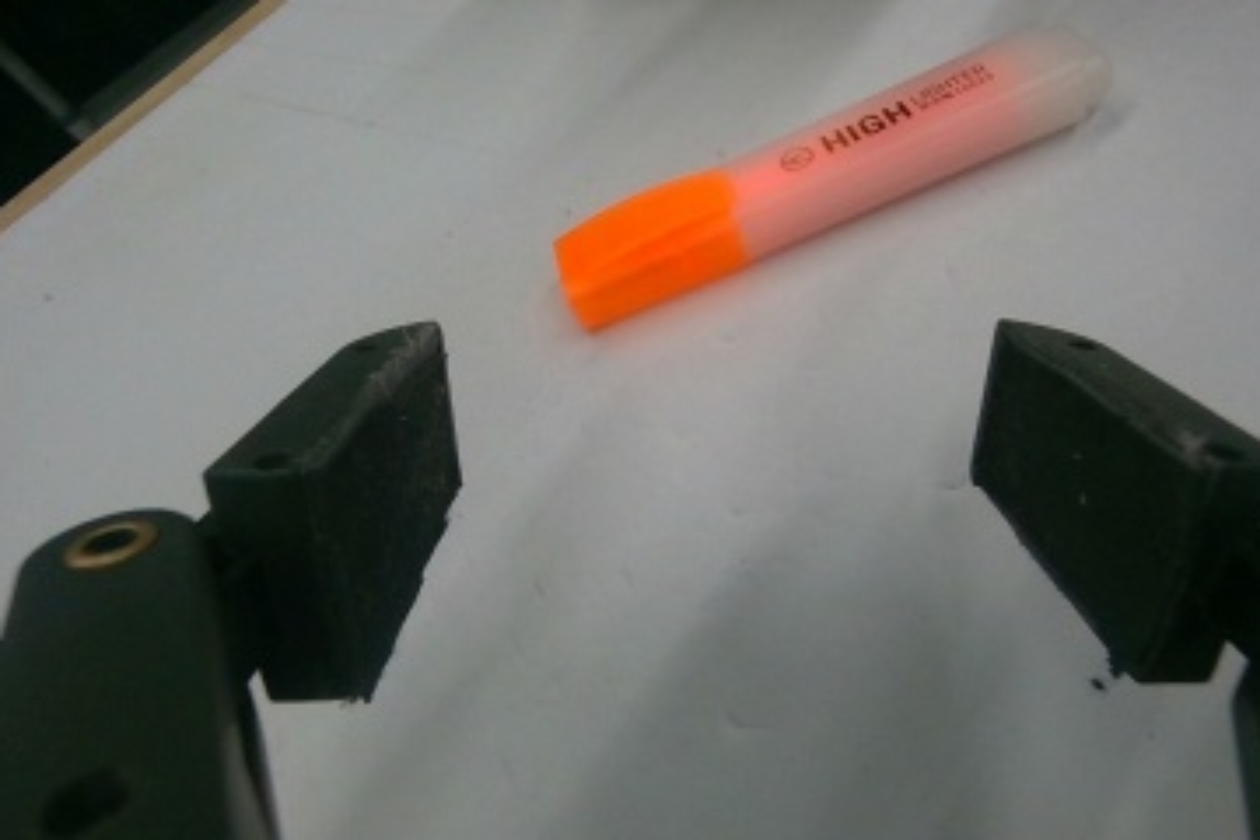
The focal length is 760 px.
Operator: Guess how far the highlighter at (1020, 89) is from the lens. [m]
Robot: approximately 0.153 meters
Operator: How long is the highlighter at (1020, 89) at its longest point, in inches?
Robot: approximately 4.7 inches
